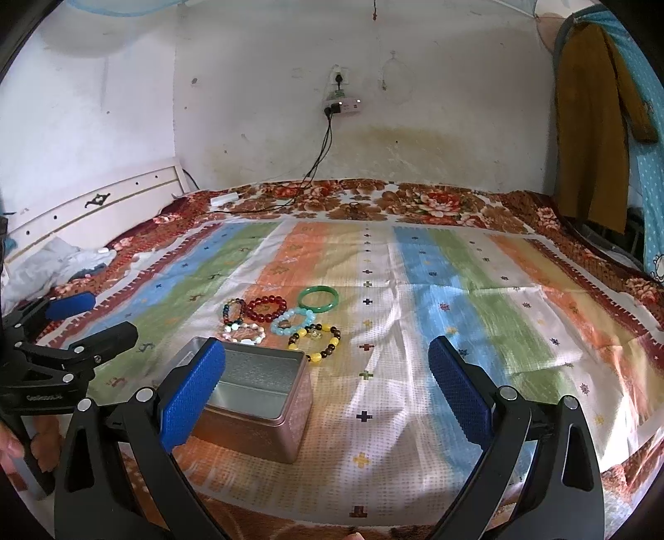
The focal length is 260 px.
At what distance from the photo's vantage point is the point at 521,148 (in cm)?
88.8

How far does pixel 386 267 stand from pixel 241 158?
1021mm

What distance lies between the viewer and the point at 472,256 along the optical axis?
1.980ft

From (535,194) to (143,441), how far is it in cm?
138.7

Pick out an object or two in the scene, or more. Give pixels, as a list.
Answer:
- green bangle [318,298]
- red bead bracelet [267,308]

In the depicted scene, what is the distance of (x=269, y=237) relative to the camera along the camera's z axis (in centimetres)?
73.0

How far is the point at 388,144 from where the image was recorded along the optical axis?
103.2 centimetres

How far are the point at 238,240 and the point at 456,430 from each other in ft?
2.323

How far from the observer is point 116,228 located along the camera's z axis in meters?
0.789

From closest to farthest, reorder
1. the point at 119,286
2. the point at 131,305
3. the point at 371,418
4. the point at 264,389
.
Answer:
1. the point at 371,418
2. the point at 264,389
3. the point at 131,305
4. the point at 119,286

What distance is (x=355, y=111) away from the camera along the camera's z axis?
3.206 ft

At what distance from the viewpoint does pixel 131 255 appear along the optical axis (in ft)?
2.117

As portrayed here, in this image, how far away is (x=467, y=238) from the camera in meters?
0.727

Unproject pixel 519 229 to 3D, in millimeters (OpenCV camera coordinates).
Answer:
(763, -174, 814)

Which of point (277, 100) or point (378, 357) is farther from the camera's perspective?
point (277, 100)

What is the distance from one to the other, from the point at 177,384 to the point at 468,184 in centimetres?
128.5

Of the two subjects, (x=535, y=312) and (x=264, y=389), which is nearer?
(x=264, y=389)

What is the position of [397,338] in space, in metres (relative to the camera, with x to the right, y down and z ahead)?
(0.095, 0.095, 0.348)
